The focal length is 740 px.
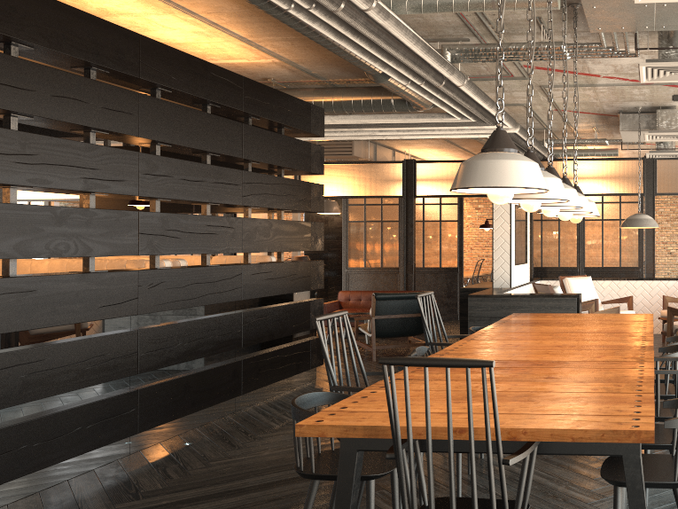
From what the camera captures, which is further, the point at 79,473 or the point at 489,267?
the point at 489,267

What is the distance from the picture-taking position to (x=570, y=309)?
7.33 meters

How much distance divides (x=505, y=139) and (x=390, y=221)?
11.1 m

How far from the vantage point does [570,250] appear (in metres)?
12.4

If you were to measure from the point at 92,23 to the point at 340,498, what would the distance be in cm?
354

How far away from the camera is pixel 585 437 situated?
2.18 meters

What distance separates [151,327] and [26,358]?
1.00m

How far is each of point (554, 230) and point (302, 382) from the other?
21.0ft

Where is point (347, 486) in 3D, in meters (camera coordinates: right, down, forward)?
(0.04, 0.81, 2.75)

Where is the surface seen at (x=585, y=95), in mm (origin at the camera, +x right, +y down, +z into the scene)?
(2748, -1860, 8181)

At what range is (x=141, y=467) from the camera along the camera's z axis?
520cm

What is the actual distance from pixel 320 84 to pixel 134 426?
14.3 ft

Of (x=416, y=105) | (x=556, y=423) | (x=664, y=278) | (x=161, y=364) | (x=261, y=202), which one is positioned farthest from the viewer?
(x=664, y=278)

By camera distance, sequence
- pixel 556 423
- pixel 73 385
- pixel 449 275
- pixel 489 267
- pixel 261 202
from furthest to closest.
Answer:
pixel 489 267 → pixel 449 275 → pixel 261 202 → pixel 73 385 → pixel 556 423

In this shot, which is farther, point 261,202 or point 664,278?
point 664,278

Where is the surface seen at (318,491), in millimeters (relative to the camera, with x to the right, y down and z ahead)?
(-88, 1307, 4370)

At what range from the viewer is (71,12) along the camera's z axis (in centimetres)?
496

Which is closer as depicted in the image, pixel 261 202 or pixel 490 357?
pixel 490 357

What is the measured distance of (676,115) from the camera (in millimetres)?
8439

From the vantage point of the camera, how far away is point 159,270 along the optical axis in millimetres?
5686

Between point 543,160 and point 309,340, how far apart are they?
18.3 ft

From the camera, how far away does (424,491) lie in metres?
2.60

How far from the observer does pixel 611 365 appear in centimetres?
326
